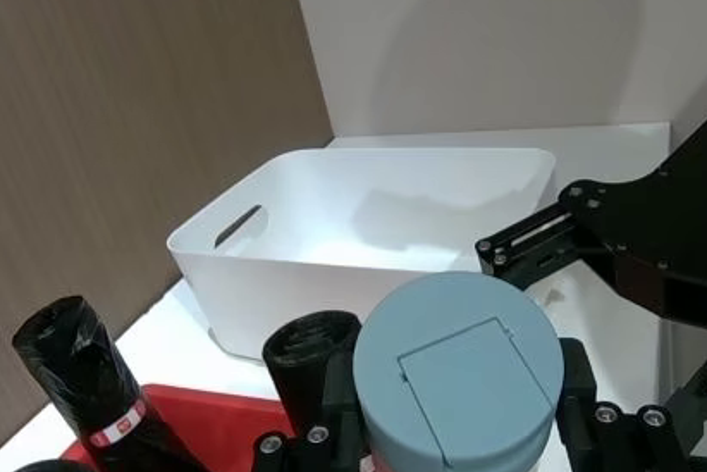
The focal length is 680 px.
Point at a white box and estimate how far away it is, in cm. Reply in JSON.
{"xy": [329, 228], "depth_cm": 72.0}
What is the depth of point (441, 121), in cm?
96.7
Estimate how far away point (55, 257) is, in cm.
59.3
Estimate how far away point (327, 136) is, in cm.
102.6
